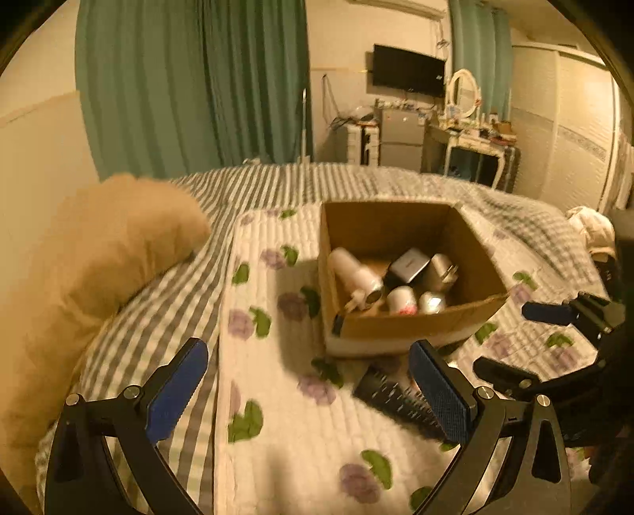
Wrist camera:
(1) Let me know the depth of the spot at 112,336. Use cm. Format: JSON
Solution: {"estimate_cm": 17.4}
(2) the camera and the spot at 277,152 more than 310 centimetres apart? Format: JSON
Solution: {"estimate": false}
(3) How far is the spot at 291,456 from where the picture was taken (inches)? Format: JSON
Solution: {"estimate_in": 6.3}
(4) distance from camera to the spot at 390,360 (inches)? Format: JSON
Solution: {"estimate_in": 11.2}
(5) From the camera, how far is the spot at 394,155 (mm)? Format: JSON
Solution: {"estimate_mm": 1782}
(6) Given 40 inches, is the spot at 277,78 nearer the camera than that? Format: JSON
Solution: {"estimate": false}
